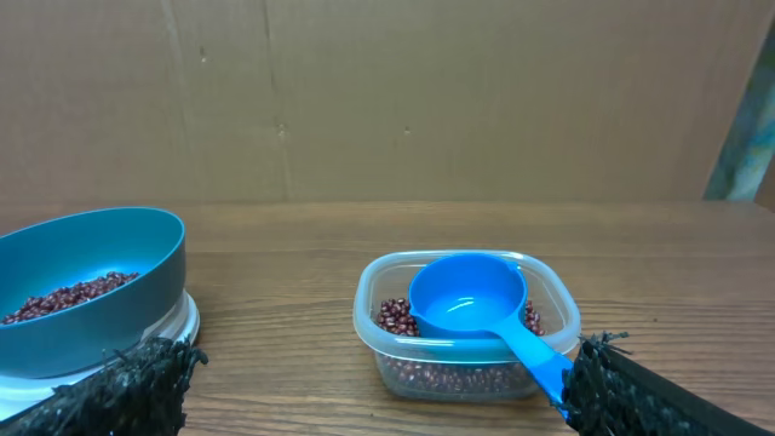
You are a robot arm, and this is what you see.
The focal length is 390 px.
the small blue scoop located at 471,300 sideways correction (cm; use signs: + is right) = +7.3
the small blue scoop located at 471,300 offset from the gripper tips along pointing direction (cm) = 20.2
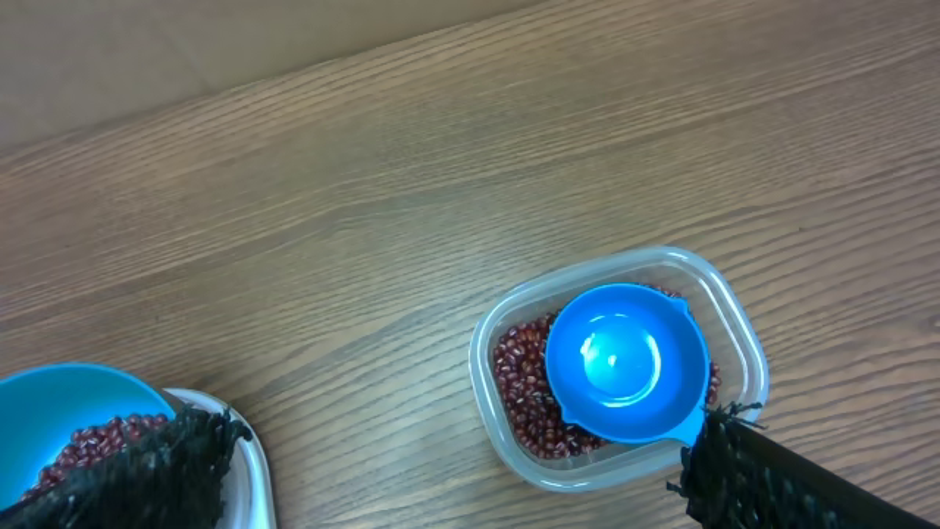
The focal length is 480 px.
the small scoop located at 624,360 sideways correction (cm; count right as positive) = +9.6
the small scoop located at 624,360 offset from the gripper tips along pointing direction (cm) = 16.9
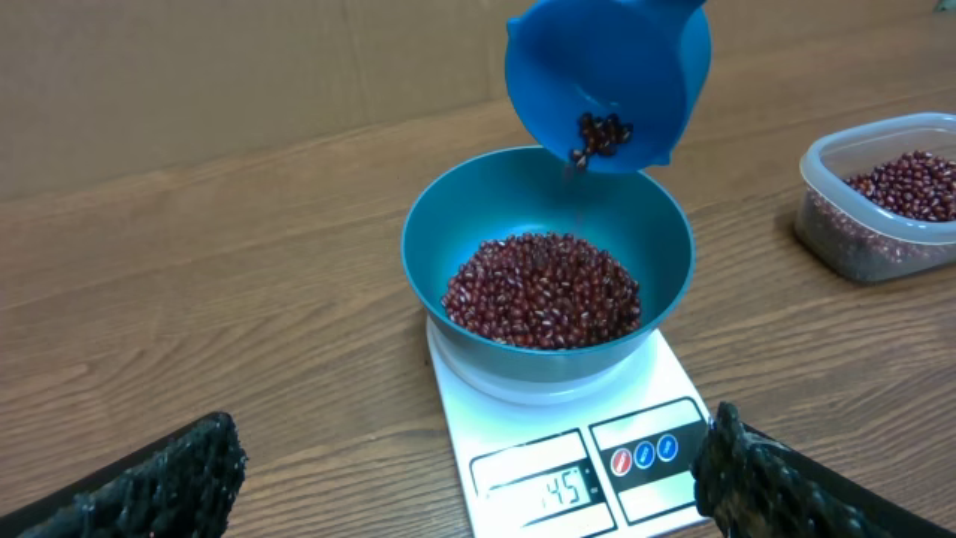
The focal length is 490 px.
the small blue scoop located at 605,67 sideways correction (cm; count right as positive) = +5.6
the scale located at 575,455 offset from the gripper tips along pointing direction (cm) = 13.3
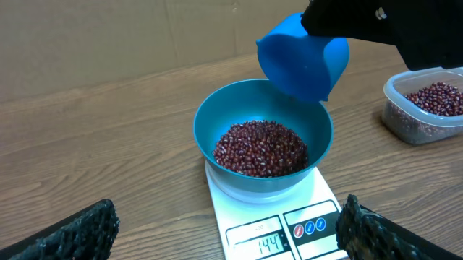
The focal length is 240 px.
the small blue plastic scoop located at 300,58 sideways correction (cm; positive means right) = +6.5
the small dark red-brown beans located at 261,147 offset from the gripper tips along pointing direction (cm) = 20.2
